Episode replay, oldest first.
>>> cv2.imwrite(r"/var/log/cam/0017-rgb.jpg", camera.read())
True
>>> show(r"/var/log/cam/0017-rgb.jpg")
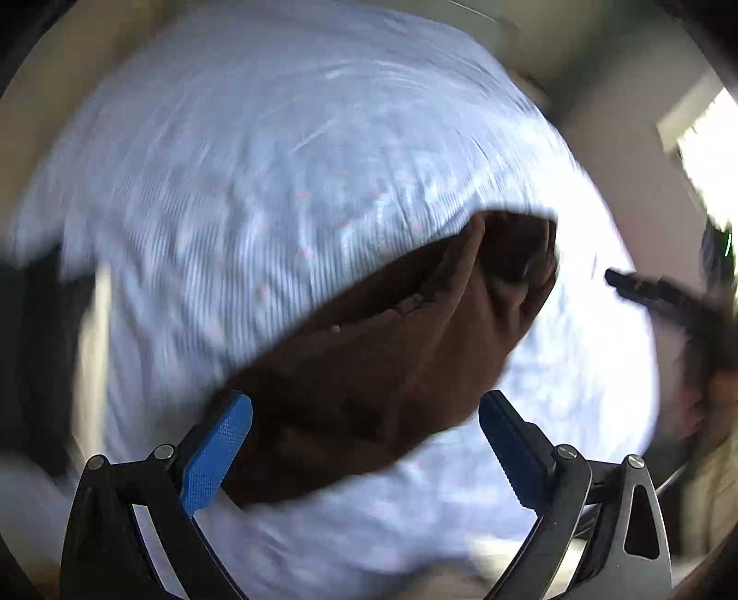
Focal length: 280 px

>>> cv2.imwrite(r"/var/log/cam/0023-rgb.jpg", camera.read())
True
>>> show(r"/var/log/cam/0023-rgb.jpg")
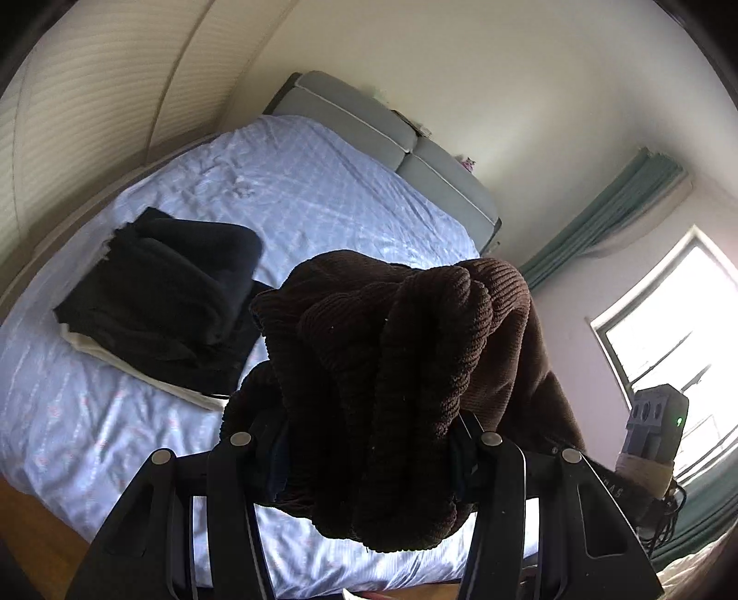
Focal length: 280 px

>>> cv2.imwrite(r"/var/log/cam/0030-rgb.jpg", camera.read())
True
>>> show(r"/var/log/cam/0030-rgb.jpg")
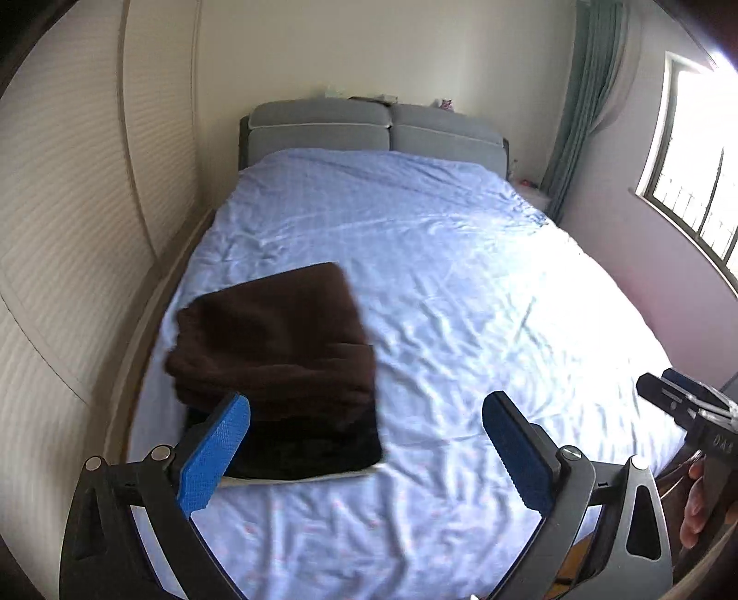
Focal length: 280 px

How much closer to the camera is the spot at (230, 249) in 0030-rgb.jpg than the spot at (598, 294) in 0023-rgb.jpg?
0.818 m
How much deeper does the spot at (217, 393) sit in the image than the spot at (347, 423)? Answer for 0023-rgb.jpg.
0.278 m
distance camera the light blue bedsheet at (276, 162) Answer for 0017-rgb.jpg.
0.354 m
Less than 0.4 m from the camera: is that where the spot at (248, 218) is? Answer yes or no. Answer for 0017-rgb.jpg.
yes
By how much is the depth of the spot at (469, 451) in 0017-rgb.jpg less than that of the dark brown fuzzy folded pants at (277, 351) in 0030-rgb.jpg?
0.052 m
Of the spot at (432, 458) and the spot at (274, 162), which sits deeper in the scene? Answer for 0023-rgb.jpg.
the spot at (274, 162)
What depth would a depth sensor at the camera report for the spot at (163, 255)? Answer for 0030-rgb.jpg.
1.371 m
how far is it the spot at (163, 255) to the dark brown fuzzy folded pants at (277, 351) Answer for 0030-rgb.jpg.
1.539 m
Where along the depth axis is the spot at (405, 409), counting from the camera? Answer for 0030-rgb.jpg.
0.522 m
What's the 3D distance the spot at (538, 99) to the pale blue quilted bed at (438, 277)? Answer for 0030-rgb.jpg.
2.255 m
